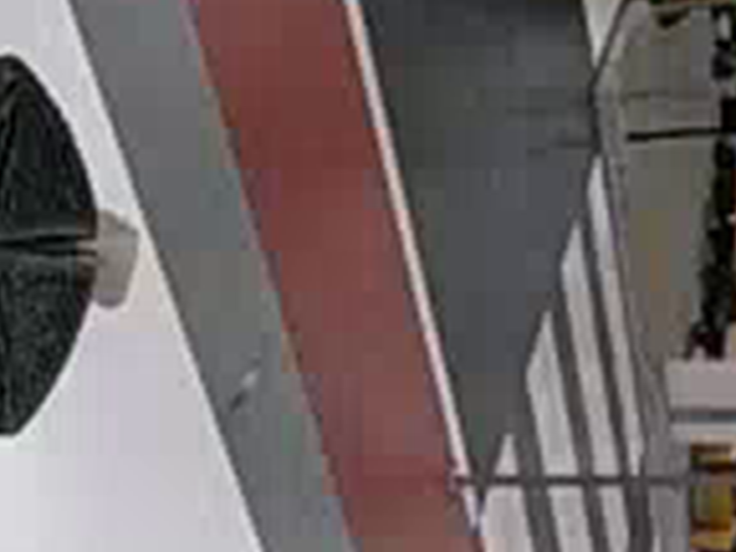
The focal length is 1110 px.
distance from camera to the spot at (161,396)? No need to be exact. ~69 centimetres
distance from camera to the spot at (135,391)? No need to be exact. ~67 centimetres
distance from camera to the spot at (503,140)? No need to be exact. ~464 centimetres
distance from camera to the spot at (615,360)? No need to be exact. ~661 centimetres
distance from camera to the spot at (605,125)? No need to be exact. ~674 centimetres
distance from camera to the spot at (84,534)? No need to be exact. ~62 centimetres
